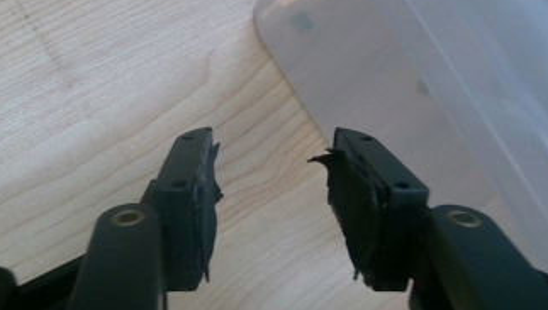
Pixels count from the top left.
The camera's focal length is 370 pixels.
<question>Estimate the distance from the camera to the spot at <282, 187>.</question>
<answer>~198 mm</answer>
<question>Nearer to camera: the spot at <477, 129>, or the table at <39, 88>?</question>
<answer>The spot at <477, 129></answer>
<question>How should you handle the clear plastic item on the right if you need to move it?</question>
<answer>Grip it gently by an edge so the plastic doesn't bend or crack.</answer>
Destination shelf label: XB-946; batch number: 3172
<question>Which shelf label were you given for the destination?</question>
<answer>XB-946</answer>
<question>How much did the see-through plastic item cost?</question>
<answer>I can't tell its price from the photo.</answer>
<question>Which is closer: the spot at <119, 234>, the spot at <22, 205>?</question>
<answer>The spot at <119, 234></answer>
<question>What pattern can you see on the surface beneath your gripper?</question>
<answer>It has curved, light-brown wood grain lines.</answer>
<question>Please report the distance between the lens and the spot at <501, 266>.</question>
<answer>~63 mm</answer>
